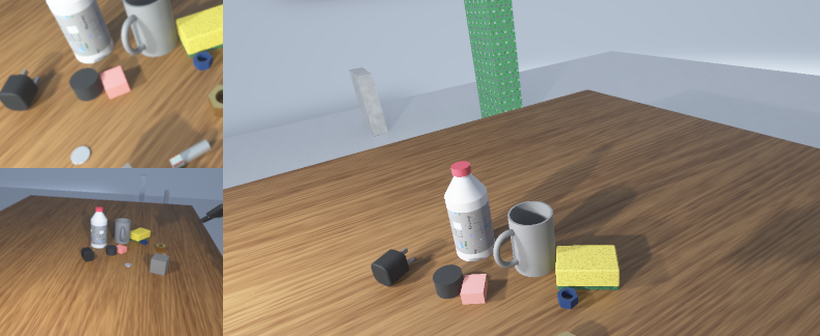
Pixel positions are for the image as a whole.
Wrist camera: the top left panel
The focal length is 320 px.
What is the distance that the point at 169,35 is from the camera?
49.0 cm

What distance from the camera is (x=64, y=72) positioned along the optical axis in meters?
0.551

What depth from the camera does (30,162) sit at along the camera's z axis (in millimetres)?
446

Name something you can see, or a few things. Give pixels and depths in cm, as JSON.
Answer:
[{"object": "cap", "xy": [86, 84], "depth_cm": 47.6}, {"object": "battery", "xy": [190, 154], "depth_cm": 36.1}, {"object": "mug", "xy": [149, 20], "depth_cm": 46.0}, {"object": "coin", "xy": [81, 155], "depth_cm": 42.5}]

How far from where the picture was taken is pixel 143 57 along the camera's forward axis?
1.704 ft

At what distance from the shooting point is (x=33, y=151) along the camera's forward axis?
17.98 inches

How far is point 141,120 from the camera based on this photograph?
434mm
